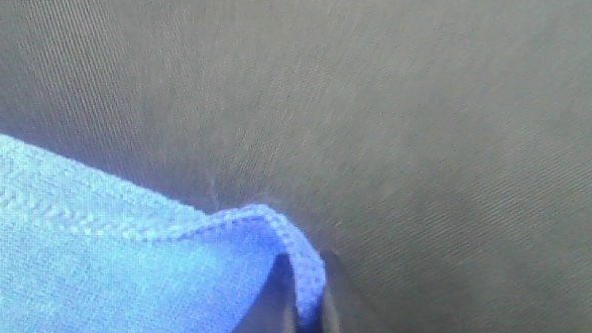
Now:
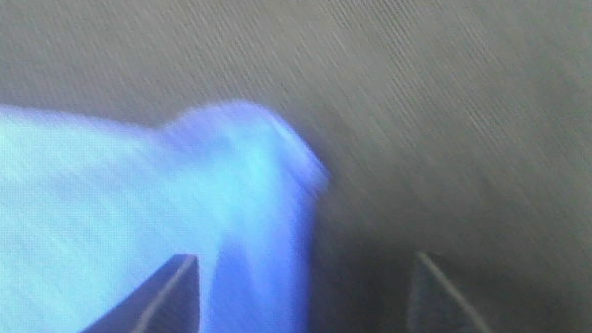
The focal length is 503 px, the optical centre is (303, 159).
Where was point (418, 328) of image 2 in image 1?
on the gripper
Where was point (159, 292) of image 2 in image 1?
on the gripper
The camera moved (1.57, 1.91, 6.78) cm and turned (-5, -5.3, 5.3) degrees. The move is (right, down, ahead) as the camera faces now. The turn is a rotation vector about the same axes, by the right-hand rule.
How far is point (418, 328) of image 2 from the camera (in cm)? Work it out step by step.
Match in image 1: it moves with the camera, so can't triangulate
Estimated depth ≈ 11.6 cm
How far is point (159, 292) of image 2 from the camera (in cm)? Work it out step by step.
Match in image 1: it moves with the camera, so can't triangulate
Estimated depth ≈ 9.5 cm
